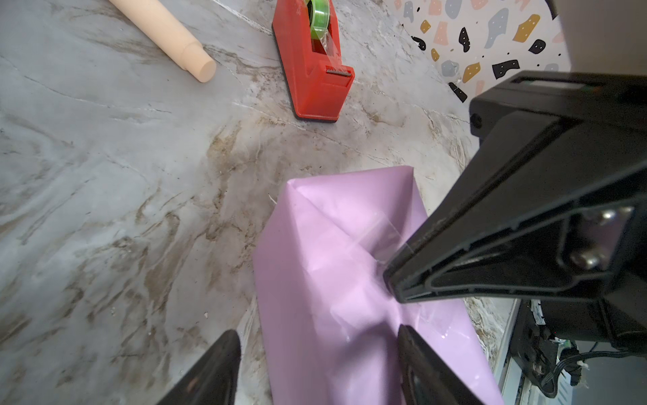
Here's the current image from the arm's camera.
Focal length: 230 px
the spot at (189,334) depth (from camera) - 17 centimeters.
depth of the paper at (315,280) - 9 centimeters.
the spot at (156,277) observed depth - 17 centimeters.
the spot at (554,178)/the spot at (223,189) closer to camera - The spot at (554,178).
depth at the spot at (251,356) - 18 centimeters.
